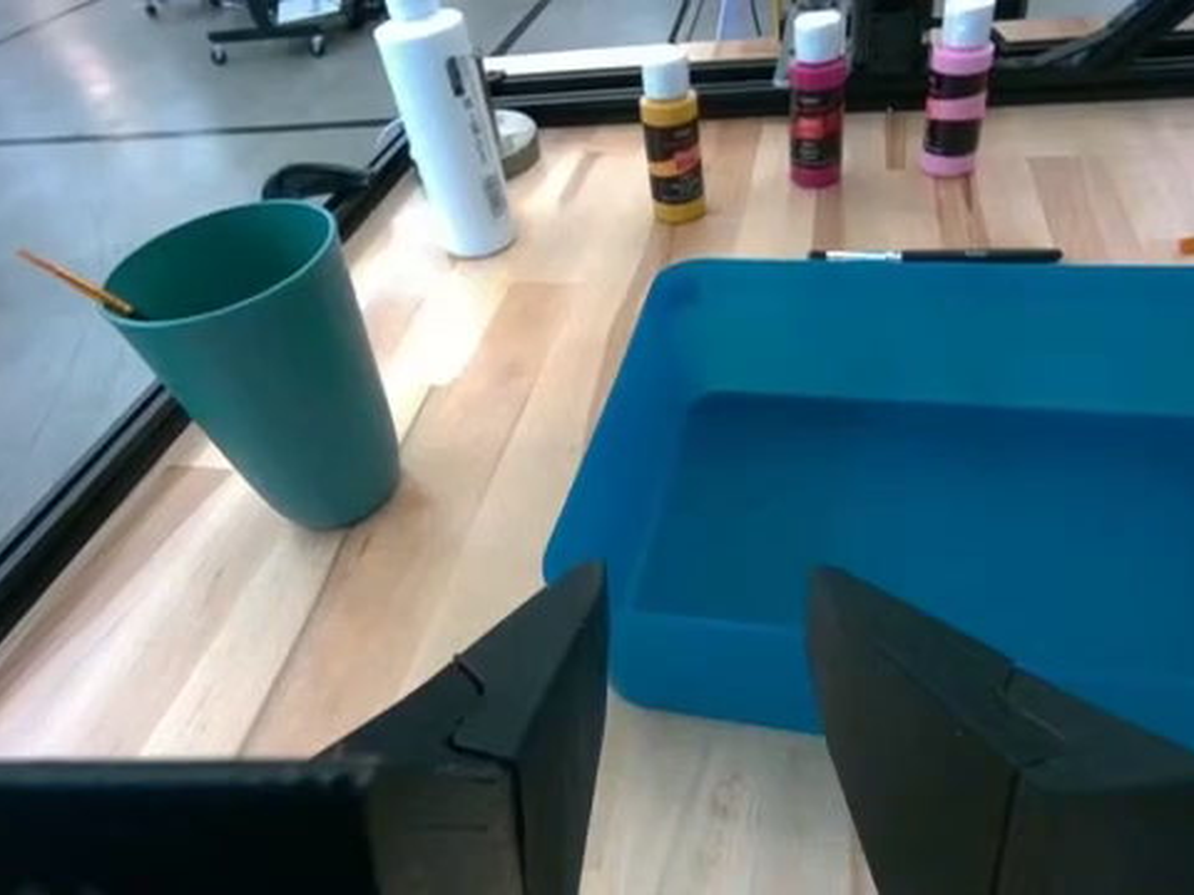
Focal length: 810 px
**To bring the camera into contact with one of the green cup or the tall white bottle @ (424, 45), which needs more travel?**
the tall white bottle

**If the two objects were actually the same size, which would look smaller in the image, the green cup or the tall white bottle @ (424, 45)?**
the tall white bottle

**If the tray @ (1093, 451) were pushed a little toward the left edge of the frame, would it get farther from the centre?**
no

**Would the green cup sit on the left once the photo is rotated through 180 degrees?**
no

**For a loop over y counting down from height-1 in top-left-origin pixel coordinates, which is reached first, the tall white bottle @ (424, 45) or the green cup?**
the green cup

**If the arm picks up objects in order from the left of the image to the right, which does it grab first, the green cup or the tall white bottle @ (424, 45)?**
the green cup

